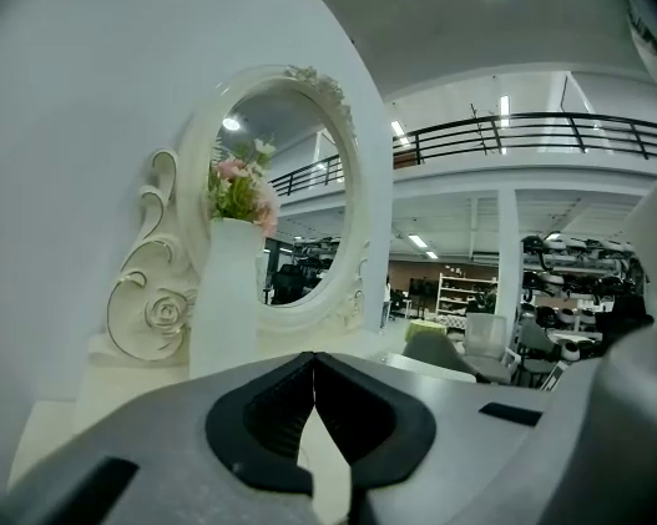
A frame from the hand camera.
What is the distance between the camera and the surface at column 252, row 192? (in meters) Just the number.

0.208

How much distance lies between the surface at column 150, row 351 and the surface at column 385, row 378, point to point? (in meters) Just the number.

0.314

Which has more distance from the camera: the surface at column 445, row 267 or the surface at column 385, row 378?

surface at column 445, row 267

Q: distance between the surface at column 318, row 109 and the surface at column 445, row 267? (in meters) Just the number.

6.336

